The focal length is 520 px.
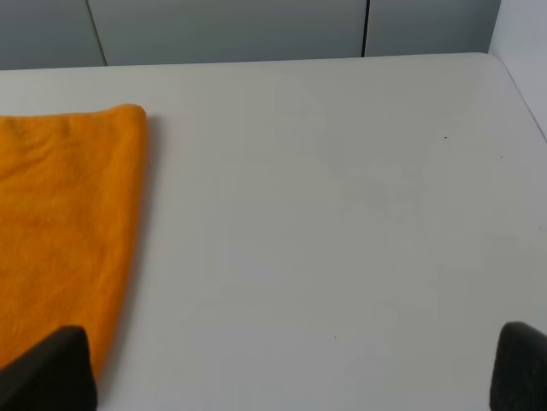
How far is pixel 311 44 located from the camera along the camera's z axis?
73.6cm

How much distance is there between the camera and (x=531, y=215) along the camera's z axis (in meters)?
0.488

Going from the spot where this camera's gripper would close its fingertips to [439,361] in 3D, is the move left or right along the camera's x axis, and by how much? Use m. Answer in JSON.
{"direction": "right", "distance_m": 0.120}

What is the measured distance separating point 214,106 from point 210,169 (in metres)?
0.102

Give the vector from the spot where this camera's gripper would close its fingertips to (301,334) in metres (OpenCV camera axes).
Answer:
(0.018, 0.070, 0.286)

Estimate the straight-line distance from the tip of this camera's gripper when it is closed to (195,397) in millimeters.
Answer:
282

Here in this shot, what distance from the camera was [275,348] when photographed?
39.9 centimetres

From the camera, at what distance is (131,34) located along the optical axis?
72.7cm

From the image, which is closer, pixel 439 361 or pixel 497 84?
pixel 439 361

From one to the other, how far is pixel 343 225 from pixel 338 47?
0.357 metres

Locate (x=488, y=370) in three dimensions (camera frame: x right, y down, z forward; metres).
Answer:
(0.158, 0.121, 0.389)

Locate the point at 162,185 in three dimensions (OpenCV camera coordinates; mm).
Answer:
(-110, -21, 509)

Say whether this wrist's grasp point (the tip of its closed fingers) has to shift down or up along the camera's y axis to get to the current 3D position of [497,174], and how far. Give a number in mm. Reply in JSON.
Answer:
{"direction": "up", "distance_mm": 62}

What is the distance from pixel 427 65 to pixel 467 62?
5.0 cm

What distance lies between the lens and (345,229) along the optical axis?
474 mm

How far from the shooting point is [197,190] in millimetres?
504

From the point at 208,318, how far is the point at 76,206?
174 mm

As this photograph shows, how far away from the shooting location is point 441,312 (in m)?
0.420

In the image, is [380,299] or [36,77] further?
[36,77]

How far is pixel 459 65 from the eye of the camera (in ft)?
2.114

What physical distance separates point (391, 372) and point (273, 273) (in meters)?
0.123

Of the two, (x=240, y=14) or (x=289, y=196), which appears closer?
(x=289, y=196)

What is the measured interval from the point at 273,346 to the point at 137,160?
0.242 meters

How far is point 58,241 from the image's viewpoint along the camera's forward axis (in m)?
0.460

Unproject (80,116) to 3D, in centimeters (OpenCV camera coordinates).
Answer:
(-21.1, -9.8, 57.0)
